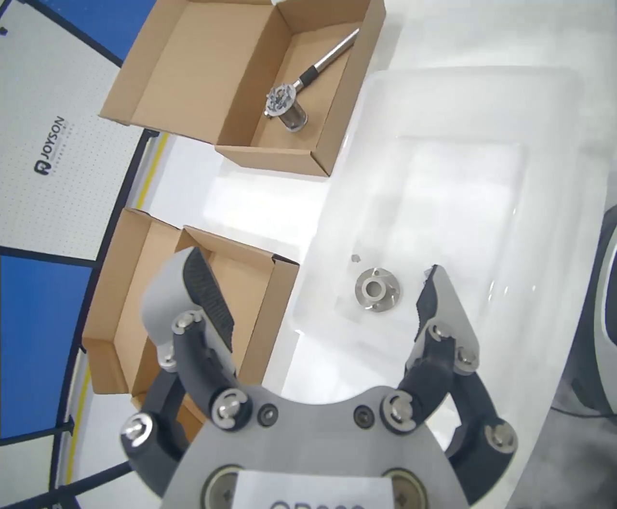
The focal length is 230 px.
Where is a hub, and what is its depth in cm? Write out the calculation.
Position in the image: (378, 291)
Endpoints: (374, 267), (379, 312)
Apparent span = sqrt((379 - 374)**2 + (312 - 267)**2) = 45 px
Actual span ~ 5.6 cm
Depth = focal length * actual span / apparent span = 230 * 5.6 / 45 = 28.6 cm
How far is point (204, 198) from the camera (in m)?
0.496
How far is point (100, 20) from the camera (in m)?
1.547
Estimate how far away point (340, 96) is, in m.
0.325
